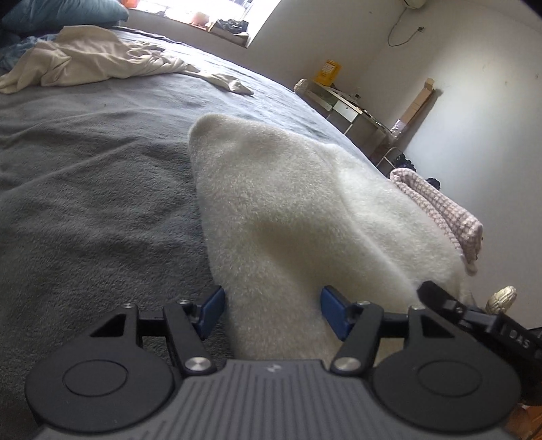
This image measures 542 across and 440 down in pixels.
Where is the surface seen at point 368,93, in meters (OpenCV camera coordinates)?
(0.963, -1.406, 2.149)

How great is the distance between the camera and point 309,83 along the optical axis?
6.879 ft

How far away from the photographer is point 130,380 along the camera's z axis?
4.9 cm

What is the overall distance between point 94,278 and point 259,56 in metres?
2.348

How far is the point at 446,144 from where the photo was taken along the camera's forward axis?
5.159ft

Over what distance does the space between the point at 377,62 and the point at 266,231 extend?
284.2cm

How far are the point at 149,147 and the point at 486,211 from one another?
6.418ft

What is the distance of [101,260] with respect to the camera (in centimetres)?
13.9

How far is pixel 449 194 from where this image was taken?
1.547 metres

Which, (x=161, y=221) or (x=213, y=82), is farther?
(x=213, y=82)

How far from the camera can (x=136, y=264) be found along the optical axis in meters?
0.153

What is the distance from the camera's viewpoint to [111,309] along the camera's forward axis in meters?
0.123

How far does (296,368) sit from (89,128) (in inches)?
12.18

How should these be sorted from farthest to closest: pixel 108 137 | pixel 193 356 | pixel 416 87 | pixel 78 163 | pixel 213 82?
1. pixel 416 87
2. pixel 213 82
3. pixel 108 137
4. pixel 78 163
5. pixel 193 356

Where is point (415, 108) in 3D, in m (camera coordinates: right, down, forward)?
(1.235, -1.075, 1.738)

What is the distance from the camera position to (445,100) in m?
1.546

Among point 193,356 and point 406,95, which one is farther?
point 406,95

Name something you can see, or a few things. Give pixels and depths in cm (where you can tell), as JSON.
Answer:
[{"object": "pink knit", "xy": [440, 202], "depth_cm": 47.8}, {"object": "grey bedspread", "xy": [84, 202], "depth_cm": 15.8}, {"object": "desk", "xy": [345, 105], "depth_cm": 183.8}, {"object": "crumpled cream garment", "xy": [84, 61]}, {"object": "folded white fluffy garment", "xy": [304, 217]}]
